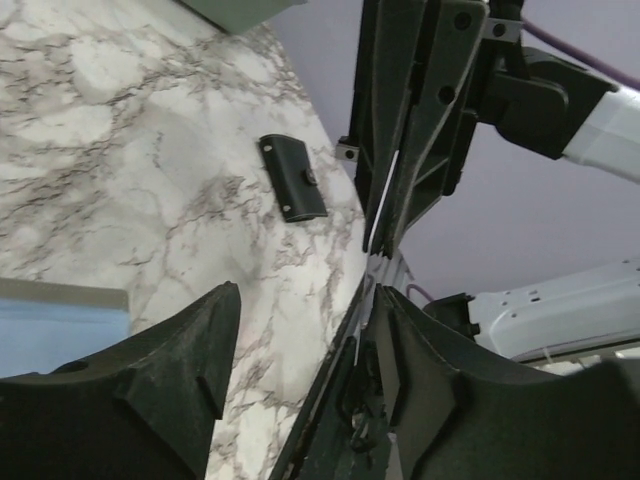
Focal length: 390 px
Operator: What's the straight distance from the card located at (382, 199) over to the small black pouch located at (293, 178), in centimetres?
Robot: 29.4 cm
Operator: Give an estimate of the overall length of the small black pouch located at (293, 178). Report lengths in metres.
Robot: 0.107 m
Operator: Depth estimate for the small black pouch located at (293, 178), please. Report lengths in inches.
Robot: 18.2 in
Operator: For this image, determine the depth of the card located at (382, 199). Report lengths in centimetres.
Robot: 17.9 cm
